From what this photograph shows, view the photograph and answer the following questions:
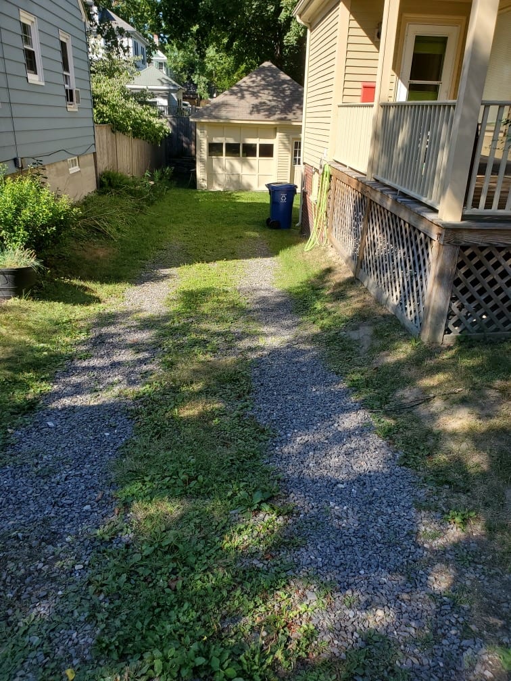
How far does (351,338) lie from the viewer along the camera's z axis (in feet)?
19.2

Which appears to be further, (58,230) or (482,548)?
(58,230)

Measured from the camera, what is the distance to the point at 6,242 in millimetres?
6469

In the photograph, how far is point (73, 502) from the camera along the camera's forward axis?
3258mm

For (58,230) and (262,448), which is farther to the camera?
(58,230)

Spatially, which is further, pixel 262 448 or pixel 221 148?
pixel 221 148

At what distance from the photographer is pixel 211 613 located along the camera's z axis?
2504mm

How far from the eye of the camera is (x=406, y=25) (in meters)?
8.73

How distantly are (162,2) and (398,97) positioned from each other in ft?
56.4

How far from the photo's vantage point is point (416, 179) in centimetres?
550

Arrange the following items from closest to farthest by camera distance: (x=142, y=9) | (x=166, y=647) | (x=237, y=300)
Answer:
(x=166, y=647), (x=237, y=300), (x=142, y=9)

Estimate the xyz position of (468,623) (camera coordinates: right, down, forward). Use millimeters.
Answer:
(1030, 1374, 2445)

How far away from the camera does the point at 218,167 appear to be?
64.7 ft

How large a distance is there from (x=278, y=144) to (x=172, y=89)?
22248 mm

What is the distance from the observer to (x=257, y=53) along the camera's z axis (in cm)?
2544

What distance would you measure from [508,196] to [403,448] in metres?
2.61

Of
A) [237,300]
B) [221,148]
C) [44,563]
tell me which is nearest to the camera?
[44,563]

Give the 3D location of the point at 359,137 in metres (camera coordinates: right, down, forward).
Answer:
(1.62, -3.15, 7.81)

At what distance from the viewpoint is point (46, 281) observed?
23.8 ft

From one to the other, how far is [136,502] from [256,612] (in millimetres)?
1106

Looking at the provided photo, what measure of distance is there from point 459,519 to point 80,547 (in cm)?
228

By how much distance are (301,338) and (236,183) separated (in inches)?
602

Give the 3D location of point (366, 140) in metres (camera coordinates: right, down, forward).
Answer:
(1.65, -2.97, 7.48)
